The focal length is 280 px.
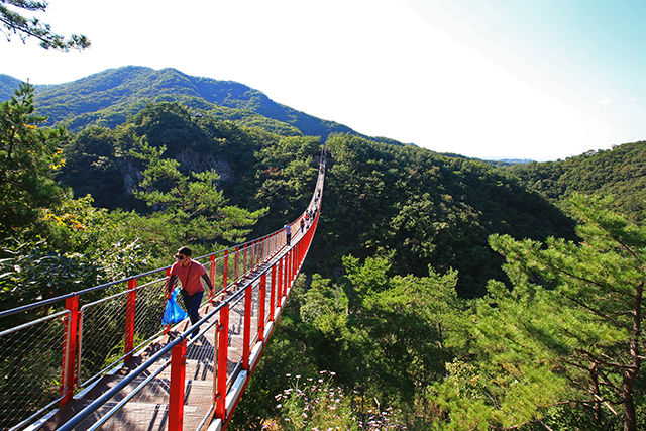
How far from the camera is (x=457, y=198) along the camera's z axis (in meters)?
40.1

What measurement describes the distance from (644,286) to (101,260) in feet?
29.7

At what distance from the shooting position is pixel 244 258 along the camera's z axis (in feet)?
21.3

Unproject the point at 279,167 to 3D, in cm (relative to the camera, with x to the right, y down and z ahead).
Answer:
(-624, -689, 3994)

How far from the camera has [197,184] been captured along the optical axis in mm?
11406

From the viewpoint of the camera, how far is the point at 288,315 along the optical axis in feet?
39.0

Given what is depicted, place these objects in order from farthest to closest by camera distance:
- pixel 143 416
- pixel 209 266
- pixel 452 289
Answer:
1. pixel 452 289
2. pixel 209 266
3. pixel 143 416

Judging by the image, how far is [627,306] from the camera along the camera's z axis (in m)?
4.98

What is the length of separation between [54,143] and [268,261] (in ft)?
18.0

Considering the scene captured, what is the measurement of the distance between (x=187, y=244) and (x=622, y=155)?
7538cm

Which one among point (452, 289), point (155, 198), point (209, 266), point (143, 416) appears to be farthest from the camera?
point (452, 289)

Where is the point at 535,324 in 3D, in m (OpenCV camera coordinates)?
(3.91, 2.01, 5.17)

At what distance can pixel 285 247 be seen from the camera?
1055 centimetres

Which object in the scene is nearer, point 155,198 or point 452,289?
point 155,198

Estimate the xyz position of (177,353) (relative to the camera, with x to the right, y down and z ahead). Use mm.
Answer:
(-781, 740, 1504)

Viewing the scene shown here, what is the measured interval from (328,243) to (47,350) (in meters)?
28.5

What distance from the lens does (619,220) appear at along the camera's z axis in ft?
15.2

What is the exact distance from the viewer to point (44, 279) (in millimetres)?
3590

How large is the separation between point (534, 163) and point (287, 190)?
65546 millimetres

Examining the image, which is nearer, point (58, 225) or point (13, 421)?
point (13, 421)

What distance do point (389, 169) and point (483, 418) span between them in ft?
127

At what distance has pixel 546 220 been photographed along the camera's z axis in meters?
39.2

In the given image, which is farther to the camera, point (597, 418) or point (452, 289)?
point (452, 289)
